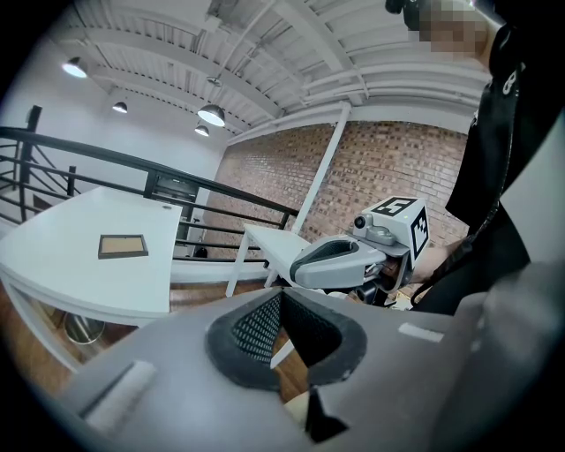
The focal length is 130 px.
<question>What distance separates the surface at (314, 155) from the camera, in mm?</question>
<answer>1674mm.</answer>
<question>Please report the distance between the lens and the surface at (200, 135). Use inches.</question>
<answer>155.9in.</answer>
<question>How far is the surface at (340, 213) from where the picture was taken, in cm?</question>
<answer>132.2cm.</answer>
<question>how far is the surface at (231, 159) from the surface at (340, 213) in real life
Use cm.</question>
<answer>431.7cm.</answer>
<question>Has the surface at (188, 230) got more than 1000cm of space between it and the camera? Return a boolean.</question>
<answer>False</answer>
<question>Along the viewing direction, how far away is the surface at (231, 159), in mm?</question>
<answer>4202mm.</answer>
